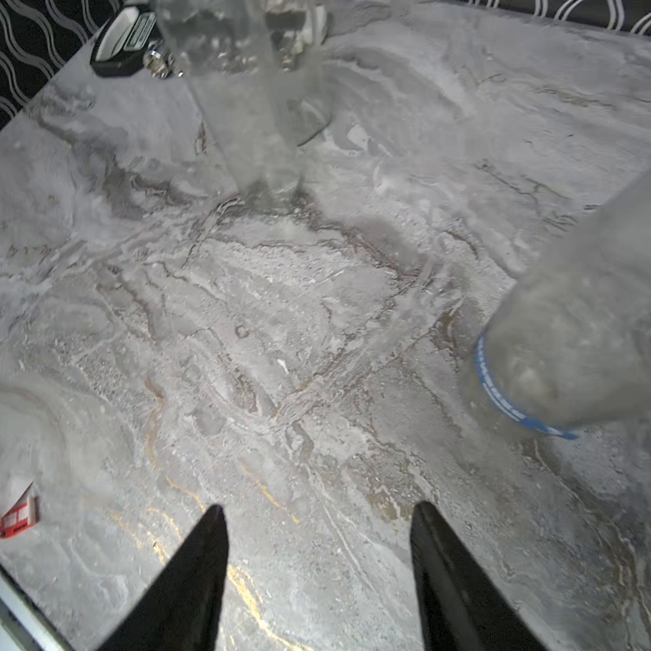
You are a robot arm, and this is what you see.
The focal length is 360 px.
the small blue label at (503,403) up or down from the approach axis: down
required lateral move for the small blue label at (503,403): right
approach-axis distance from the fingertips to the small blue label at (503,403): 10 cm
